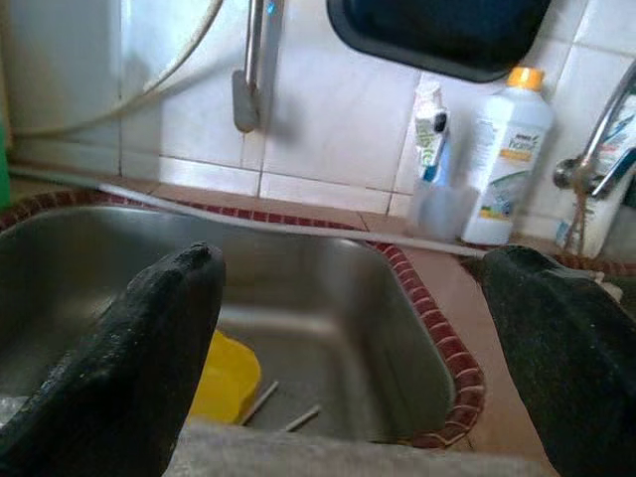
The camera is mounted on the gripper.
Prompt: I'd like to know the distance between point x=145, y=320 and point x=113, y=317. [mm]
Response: around 6 millimetres

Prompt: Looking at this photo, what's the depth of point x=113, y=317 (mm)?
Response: around 64 millimetres

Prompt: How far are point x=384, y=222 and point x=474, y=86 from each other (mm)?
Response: around 223 millimetres

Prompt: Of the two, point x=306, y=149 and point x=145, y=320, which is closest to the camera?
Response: point x=145, y=320

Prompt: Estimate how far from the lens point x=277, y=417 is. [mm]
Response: around 404 millimetres

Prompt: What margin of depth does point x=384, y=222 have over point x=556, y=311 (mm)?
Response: around 487 millimetres

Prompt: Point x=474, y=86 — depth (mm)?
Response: around 541 millimetres

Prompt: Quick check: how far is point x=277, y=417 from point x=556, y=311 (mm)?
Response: around 384 millimetres

